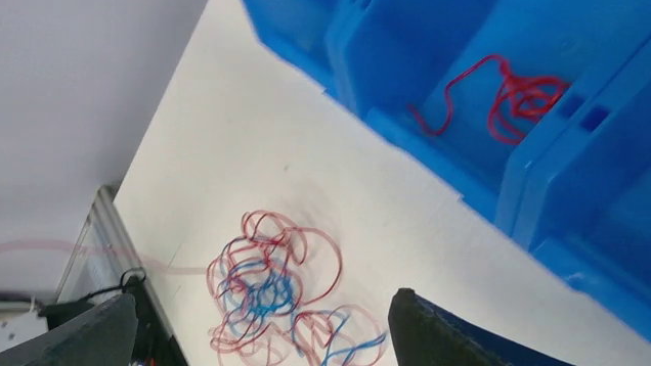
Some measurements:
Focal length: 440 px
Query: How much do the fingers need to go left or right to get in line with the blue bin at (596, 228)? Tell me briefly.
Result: From here, 0.21 metres to the right.
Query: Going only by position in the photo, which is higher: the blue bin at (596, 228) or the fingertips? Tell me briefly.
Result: The blue bin at (596, 228) is higher in the photo.
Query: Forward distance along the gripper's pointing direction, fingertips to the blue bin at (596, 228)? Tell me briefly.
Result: Around 0.10 metres to go.
